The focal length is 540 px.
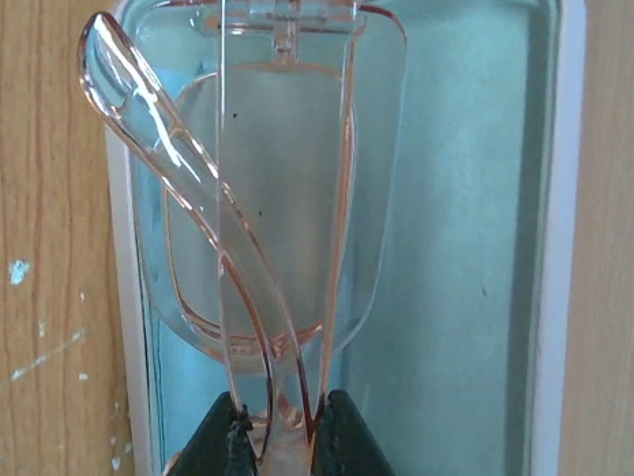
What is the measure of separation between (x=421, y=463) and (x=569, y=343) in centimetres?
18.0

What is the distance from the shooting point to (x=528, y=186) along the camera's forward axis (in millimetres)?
136

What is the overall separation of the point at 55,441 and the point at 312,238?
10.6cm

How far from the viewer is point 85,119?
0.14 metres

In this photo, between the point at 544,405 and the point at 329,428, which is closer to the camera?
the point at 329,428

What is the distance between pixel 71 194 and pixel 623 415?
386 mm

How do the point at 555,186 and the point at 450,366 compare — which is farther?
the point at 450,366

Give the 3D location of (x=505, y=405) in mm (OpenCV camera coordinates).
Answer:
(51, 46, 151)

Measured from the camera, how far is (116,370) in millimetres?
155

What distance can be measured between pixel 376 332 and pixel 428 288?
0.03m

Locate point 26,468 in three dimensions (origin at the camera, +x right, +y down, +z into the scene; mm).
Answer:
(-81, 64, 143)

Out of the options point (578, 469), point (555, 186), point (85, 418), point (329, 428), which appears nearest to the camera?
point (329, 428)

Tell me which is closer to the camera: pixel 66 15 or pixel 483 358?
pixel 66 15

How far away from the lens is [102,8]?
13.7 centimetres

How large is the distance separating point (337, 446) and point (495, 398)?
0.320ft

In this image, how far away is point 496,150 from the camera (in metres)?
0.14

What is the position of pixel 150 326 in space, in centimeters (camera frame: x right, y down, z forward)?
(-4.7, 2.5, 14.8)

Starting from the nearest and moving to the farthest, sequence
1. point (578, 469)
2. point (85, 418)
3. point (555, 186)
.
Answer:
point (555, 186), point (85, 418), point (578, 469)

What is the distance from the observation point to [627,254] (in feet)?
1.13

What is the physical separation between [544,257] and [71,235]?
12.2 centimetres

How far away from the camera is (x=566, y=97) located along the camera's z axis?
0.13 m

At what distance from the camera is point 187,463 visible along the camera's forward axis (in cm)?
6.4

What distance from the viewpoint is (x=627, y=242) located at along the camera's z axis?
1.123 ft
